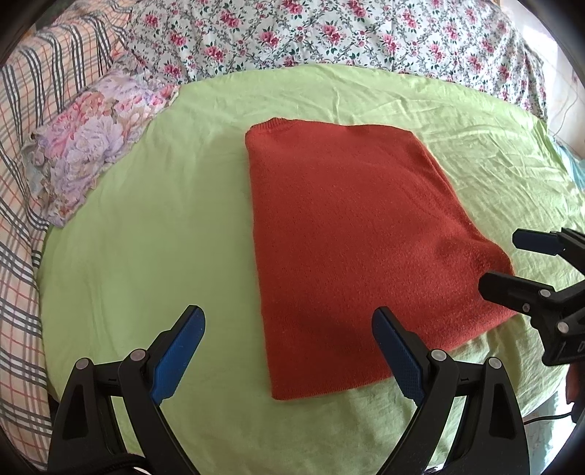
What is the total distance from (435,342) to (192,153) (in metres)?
0.428

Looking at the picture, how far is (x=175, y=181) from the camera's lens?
0.316 metres

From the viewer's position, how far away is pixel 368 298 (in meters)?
0.166

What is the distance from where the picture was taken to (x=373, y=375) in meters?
0.142

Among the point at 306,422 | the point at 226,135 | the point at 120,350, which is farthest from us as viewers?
the point at 226,135

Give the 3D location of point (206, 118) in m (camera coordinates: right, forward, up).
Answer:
(-0.172, 0.390, 0.264)

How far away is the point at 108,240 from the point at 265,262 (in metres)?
0.274

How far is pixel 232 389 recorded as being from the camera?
16.2cm

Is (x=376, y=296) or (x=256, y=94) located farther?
(x=256, y=94)

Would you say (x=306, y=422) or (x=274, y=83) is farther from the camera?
(x=274, y=83)

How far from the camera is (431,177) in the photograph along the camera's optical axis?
8.94 inches

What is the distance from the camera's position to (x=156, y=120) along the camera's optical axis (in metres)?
0.415

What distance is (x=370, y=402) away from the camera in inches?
5.69

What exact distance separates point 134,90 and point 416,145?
626 millimetres

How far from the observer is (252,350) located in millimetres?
182

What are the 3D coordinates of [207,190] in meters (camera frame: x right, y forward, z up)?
(-0.116, 0.296, 0.078)

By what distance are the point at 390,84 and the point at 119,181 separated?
628 millimetres

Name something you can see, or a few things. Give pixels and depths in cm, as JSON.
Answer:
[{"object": "green sheet", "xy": [146, 233], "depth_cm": 27.0}]
